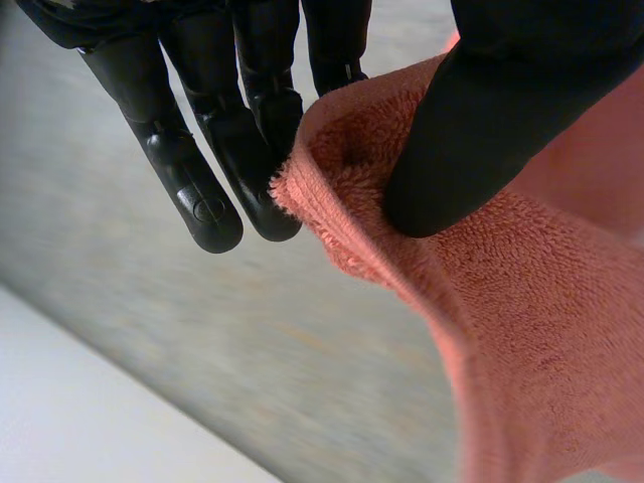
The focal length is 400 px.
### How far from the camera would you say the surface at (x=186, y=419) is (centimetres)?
Roughly 71.0 centimetres

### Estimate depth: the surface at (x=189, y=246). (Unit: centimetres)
Roughly 74.8 centimetres

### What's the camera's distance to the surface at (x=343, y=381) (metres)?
Roughly 0.603 metres

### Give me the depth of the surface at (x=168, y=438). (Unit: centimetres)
Roughly 66.4 centimetres

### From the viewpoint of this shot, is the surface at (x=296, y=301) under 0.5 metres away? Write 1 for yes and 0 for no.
0

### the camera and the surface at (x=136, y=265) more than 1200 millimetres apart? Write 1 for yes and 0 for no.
0

